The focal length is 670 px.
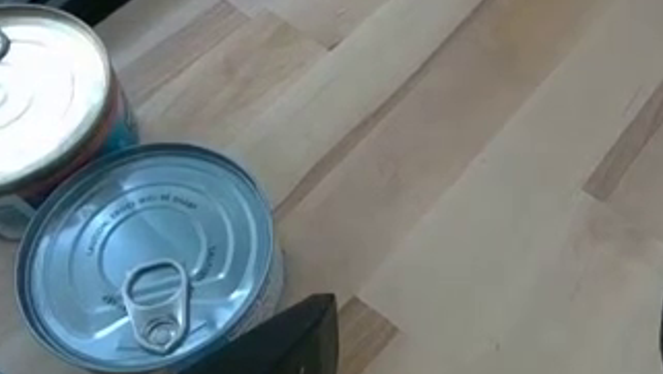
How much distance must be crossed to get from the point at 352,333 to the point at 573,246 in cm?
9.4

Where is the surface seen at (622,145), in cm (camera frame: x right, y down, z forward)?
(12.8, -1.8, 27.9)

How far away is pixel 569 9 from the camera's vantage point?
321 millimetres

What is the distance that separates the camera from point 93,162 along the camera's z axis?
260 millimetres

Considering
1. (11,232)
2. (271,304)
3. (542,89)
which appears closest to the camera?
(271,304)

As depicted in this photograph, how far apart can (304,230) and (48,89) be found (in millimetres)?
107

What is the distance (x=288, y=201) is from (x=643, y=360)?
6.02 inches

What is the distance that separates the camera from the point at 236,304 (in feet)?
0.741

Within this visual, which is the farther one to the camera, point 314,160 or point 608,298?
point 314,160

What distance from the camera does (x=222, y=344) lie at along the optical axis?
22.6 centimetres

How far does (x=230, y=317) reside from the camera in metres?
0.224

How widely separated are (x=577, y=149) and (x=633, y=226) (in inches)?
1.66

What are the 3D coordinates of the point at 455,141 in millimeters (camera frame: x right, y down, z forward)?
(55, -20, 288)

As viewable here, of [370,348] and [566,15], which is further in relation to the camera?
[566,15]

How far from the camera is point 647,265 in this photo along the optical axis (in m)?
0.251

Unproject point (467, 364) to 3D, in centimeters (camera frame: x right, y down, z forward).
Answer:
(5.0, 6.5, 24.0)

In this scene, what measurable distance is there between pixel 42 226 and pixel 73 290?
2.7cm

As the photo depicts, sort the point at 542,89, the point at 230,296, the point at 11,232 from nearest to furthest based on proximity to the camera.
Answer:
1. the point at 230,296
2. the point at 11,232
3. the point at 542,89

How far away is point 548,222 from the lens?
265mm

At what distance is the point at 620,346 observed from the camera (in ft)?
0.775

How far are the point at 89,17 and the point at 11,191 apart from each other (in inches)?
4.68

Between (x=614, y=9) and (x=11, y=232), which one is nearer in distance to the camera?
(x=11, y=232)

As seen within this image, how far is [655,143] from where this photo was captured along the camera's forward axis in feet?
0.912
